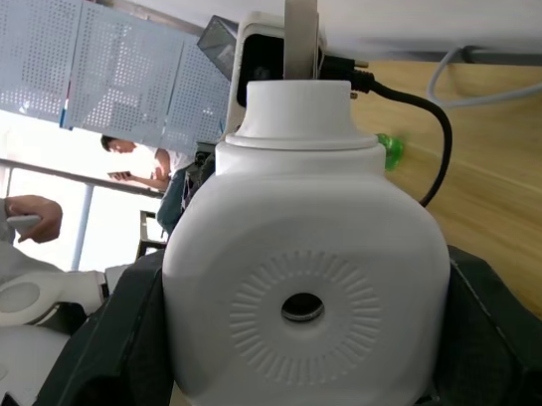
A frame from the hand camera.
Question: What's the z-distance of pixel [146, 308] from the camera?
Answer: 6.8 cm

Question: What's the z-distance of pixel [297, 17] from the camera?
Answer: 8.6 cm

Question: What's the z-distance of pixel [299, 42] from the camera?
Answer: 8.8 cm

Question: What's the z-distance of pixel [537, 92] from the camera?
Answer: 33.6 cm

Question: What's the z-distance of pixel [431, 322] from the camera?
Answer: 7.7 cm

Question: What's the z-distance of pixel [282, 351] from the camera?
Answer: 7.9 cm

